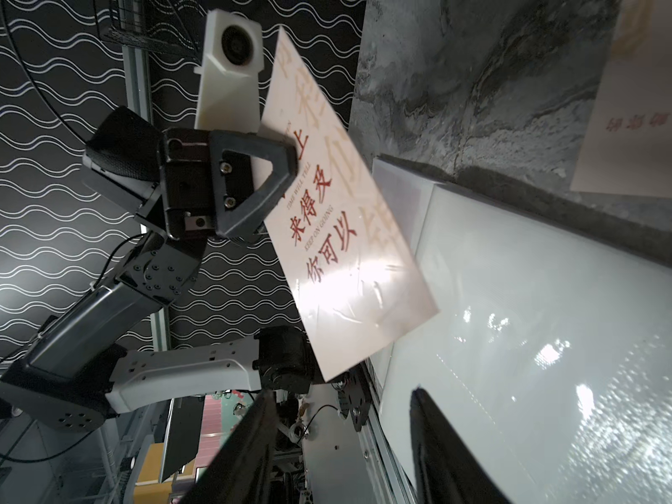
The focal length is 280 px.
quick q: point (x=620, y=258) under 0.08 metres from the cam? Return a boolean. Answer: False
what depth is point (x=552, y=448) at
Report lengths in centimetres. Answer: 14 centimetres.
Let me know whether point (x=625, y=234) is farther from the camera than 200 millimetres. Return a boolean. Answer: False
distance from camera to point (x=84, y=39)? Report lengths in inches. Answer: 19 inches.
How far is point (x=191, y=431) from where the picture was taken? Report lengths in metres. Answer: 0.93 metres.
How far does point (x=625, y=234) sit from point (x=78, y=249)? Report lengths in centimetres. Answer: 82 centimetres.
